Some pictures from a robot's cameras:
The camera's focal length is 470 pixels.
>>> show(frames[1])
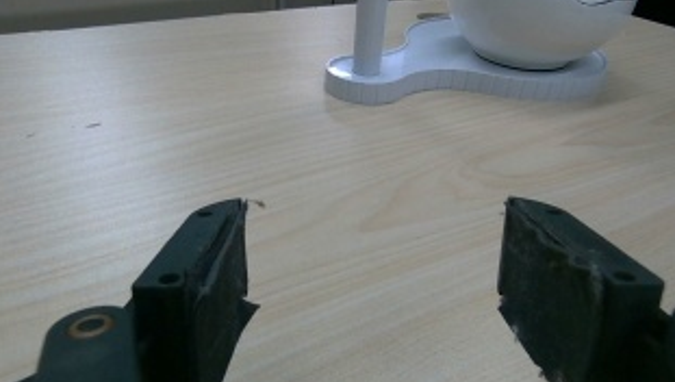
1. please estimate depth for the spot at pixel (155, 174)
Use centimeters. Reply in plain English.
It's about 23.9 cm away.
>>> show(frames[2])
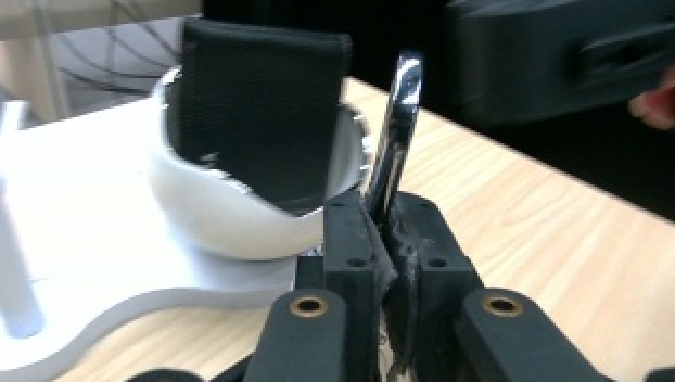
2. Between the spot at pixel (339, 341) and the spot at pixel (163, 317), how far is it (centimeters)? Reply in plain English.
Approximately 22.8 cm.
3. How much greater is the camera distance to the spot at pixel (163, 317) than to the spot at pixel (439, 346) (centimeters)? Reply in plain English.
Approximately 18.2 cm.
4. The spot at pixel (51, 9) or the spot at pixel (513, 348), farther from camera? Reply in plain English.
The spot at pixel (51, 9) is further away.
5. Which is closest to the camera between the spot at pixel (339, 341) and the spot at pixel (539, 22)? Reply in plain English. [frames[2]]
the spot at pixel (339, 341)
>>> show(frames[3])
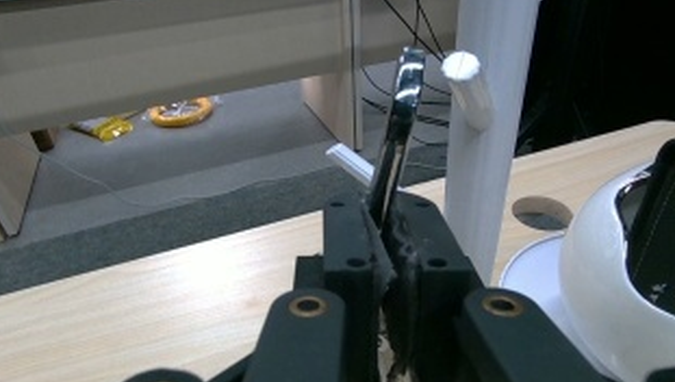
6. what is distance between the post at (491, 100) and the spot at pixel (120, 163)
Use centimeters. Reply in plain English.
About 190.1 cm apart.
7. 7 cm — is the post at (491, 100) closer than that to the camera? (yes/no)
No.
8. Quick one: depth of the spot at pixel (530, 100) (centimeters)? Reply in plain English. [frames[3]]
The camera is 142.8 cm from the spot at pixel (530, 100).
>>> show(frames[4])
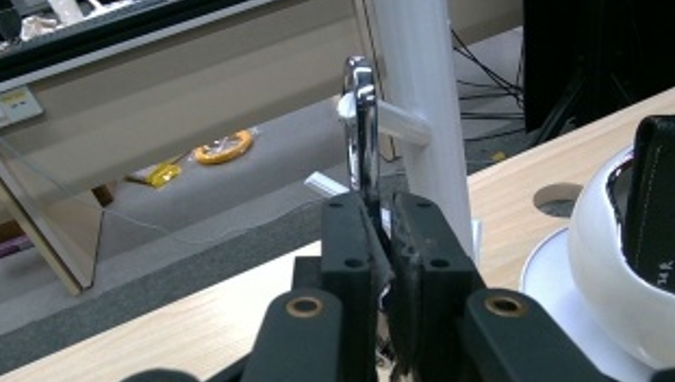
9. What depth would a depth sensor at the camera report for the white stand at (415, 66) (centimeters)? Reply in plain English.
Maybe 13.7 cm.
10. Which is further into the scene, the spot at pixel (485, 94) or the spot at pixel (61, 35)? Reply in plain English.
Probably the spot at pixel (485, 94).
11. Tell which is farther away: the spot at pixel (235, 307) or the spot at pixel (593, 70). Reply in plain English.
The spot at pixel (593, 70) is deeper.
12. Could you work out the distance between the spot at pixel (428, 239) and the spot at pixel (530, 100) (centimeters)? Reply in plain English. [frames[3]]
Best guess: 148.3 cm.
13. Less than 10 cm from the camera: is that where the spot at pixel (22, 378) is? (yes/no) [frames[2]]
No.
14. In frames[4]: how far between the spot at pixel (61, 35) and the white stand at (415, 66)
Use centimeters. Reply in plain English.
Estimated: 128.8 cm.
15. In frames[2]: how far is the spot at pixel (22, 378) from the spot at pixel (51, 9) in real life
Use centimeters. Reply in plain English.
I'd say 151.6 cm.
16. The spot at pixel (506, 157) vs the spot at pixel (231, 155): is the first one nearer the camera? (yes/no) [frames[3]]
Yes.
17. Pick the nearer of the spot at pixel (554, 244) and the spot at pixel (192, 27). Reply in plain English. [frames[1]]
Looks like the spot at pixel (554, 244).
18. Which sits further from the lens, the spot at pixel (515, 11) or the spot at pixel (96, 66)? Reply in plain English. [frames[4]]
Looks like the spot at pixel (515, 11).
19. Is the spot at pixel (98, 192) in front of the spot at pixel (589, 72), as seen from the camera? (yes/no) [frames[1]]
Yes.
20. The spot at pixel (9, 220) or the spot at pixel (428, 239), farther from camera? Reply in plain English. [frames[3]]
The spot at pixel (9, 220) is the more distant one.
